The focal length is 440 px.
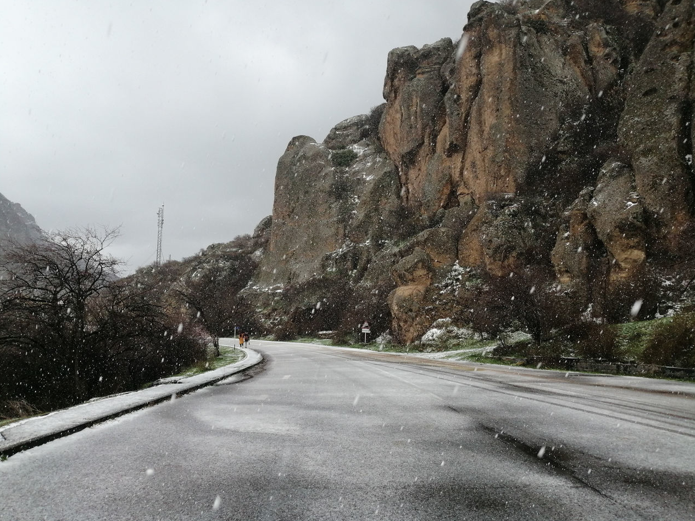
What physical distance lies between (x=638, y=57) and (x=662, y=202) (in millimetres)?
21038

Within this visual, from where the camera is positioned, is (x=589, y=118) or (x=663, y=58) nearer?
(x=663, y=58)

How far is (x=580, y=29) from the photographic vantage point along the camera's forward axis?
41.4m

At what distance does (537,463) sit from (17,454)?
206 inches

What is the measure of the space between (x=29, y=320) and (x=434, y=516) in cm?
1484

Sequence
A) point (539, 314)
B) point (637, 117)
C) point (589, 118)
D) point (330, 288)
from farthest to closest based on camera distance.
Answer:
point (330, 288), point (589, 118), point (637, 117), point (539, 314)

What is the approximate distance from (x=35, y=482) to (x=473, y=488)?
3651mm

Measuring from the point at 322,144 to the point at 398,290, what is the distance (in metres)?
46.8

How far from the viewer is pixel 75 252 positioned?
14.1m

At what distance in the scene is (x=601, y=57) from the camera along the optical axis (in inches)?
1523

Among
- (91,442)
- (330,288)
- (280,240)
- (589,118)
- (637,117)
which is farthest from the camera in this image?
(280,240)

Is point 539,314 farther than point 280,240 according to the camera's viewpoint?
No

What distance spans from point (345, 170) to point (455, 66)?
26.6 meters

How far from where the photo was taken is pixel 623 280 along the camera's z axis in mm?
22499

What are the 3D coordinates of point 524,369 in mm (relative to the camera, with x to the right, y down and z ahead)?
(6905, 4256, 17098)

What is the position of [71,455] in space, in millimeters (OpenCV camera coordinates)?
(-2881, 2037, 4571)

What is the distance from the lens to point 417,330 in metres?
33.8

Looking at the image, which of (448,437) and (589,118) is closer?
(448,437)

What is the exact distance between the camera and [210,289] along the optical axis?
7530 cm

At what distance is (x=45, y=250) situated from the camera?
13.7 meters

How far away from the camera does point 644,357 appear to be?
50.3 ft

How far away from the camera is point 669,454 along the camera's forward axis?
4.49 m

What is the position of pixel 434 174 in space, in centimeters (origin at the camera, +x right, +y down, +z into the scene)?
(934, -923, 4729)
